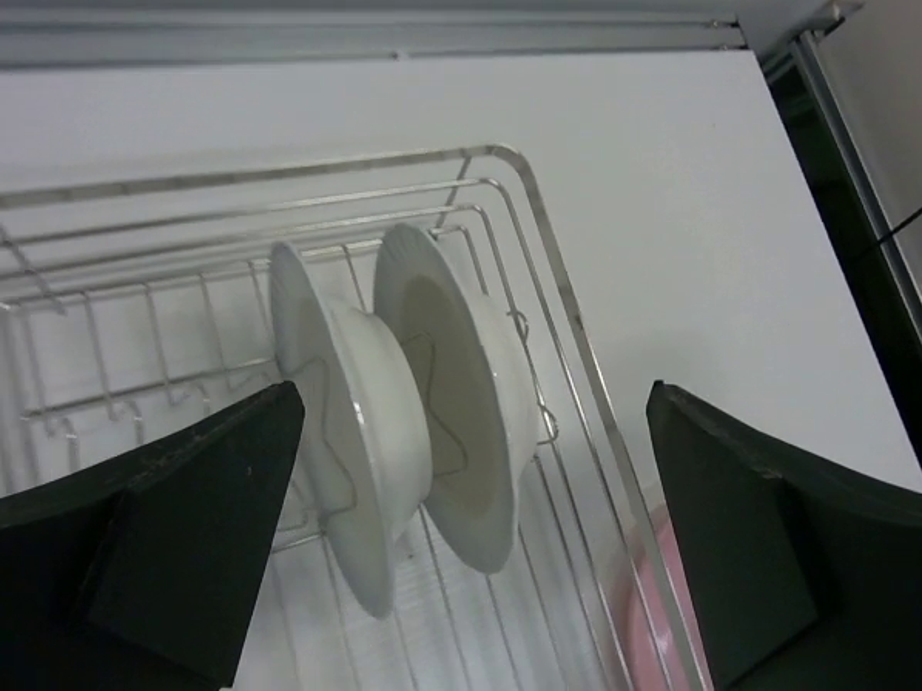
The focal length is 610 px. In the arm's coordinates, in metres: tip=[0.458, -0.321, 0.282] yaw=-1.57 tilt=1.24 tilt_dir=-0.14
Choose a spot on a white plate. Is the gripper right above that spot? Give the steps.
White plate: at (364, 455)
Going straight down, the gripper lands at: (386, 448)
Error right in the picture ≈ -0.011 m
Error up in the picture ≈ -0.005 m
Picture right, in the arm's axes = (cos(yaw), sin(yaw)) = (cos(-1.57), sin(-1.57)) = (0.001, -1.000)
Picture up, in the arm's axes = (-sin(yaw), cos(yaw)) = (1.000, 0.001)
Move = error right × picture right + error up × picture up = -0.011 × (0.001, -1.000) + (-0.005) × (1.000, 0.001) = (-0.005, 0.011) m
Goal = tip + move = (0.458, -0.321) + (-0.005, 0.011) = (0.453, -0.310) m
Distance to move = √((-0.005)² + 0.011²) = 0.012 m
Lined up (within 0.02 m)? 0.012 < 0.02, so yes
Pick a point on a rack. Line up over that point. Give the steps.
Rack: at (134, 301)
Going straight down, the gripper lands at: (386, 448)
Error right in the picture ≈ -0.125 m
Error up in the picture ≈ 0.103 m
Picture right, in the arm's axes = (cos(yaw), sin(yaw)) = (cos(-1.57), sin(-1.57)) = (0.001, -1.000)
Picture up, in the arm's axes = (-sin(yaw), cos(yaw)) = (1.000, 0.001)
Move = error right × picture right + error up × picture up = -0.125 × (0.001, -1.000) + 0.103 × (1.000, 0.001) = (0.103, 0.125) m
Goal = tip + move = (0.458, -0.321) + (0.103, 0.125) = (0.561, -0.196) m
Distance to move = √(0.103² + 0.125²) = 0.162 m
Lined up before the move (within 0.02 m)? 0.162 ≥ 0.02, so no
